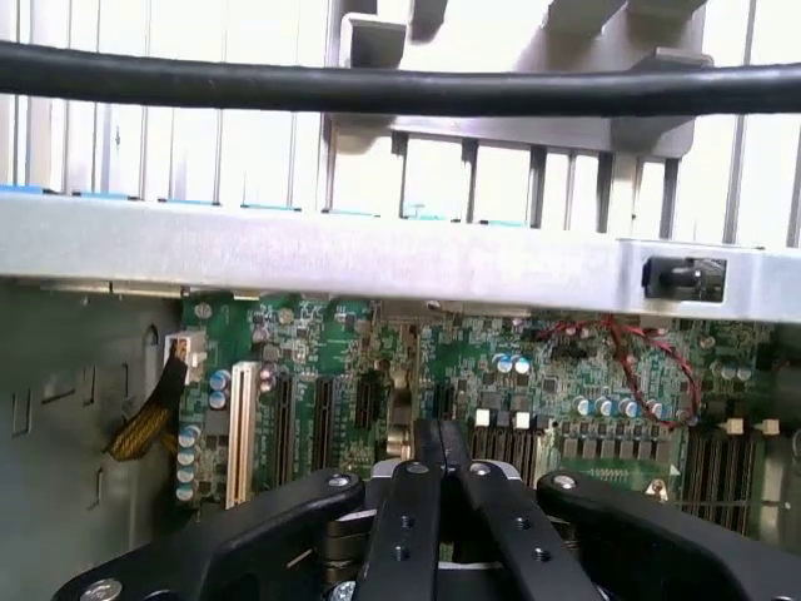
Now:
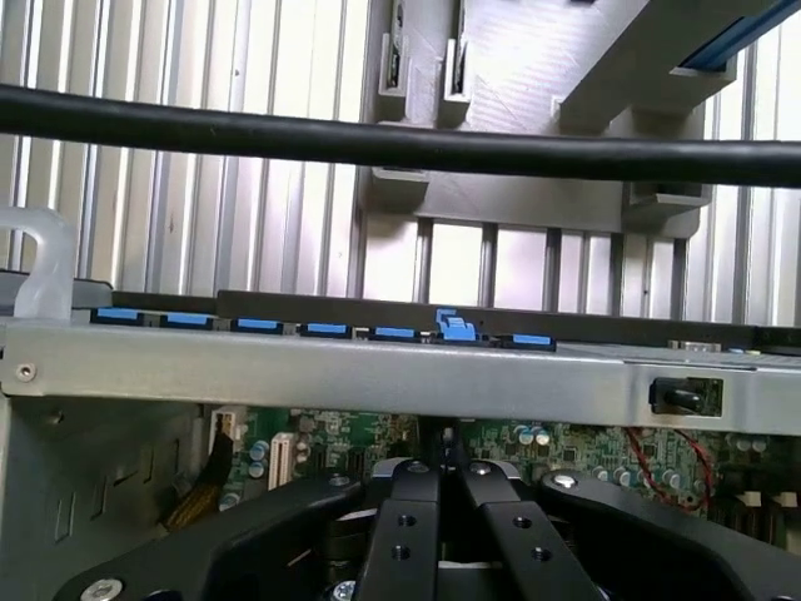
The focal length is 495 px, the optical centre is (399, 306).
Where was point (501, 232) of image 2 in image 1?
[481, 149]
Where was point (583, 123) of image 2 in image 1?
[574, 28]
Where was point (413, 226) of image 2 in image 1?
[387, 141]
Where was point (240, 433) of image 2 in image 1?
[198, 361]
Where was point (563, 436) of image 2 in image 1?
[544, 365]
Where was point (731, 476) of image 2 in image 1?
[714, 405]
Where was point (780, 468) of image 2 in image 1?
[763, 398]
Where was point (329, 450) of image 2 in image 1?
[296, 380]
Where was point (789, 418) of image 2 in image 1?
[798, 305]
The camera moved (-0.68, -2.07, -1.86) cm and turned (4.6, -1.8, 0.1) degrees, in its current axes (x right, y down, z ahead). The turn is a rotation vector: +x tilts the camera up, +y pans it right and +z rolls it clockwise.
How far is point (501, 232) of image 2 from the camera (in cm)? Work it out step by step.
Same point in image 1: (481, 149)
Lens distortion: small
With the camera's turn undone = (481, 149) rotated by (-4.6, 1.8, -0.1) degrees = (495, 191)
Parallax in y = 191 - 232 = -41 px
Pixels from centre = 191 - 306 = -115 px
Depth = (focal length * move down - pixels from centre * move ahead) / parallax = (495 * (-2.07) - (-115) * (-1.86)) / (-41) = (-1024.65 - 213.9) / (-41) = -1238.55 / (-41) = 30.2 cm
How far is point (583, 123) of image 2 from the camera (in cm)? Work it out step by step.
Same point in image 1: (574, 28)
Lens distortion: small
With the camera's turn undone = (574, 28) rotated by (-4.6, 1.8, -0.1) degrees = (584, 75)
Parallax in y = 75 - 123 = -48 px
Pixels from centre = 75 - 306 = -231 px
Depth = (focal length * move down - pixels from centre * move ahead) / parallax = (495 * (-2.07) - (-231) * (-1.86)) / (-48) = (-1024.65 - 429.66) / (-48) = -1454.31 / (-48) = 30.3 cm
